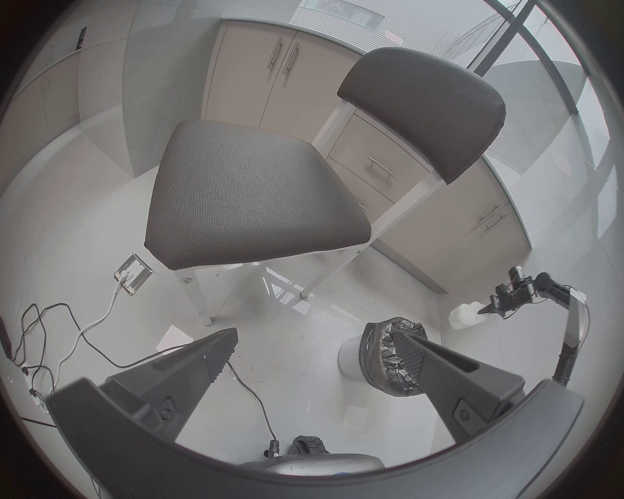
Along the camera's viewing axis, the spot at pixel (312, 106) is 579 mm out.
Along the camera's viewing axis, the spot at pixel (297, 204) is 256 mm out.
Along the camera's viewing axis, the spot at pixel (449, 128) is 190 mm out.
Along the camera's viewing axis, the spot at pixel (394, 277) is 1011 mm out.
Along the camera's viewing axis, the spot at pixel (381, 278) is 948 mm out.
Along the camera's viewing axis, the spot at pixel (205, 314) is 357 mm out.
